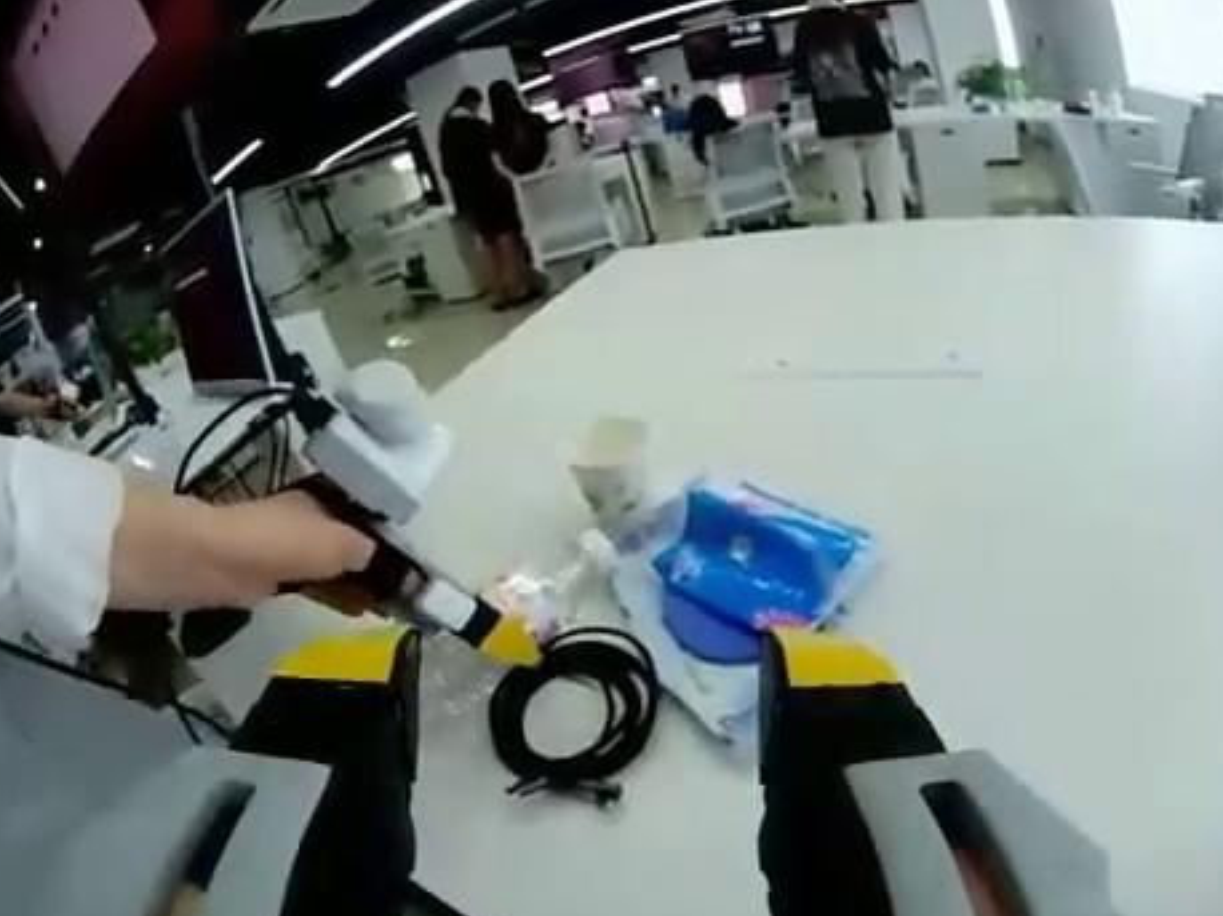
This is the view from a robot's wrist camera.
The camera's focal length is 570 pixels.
Query: width of the cup at x=604, y=466?
A) 3in
B) 2in
Result: B
Query: Give the true size of the cup at x=604, y=466 along its longest axis.
A) 3in
B) 2in
Result: A
Query: Depth reading at the cup at x=604, y=466?
A) 12in
B) 39in
C) 18in
D) 26in
Result: C
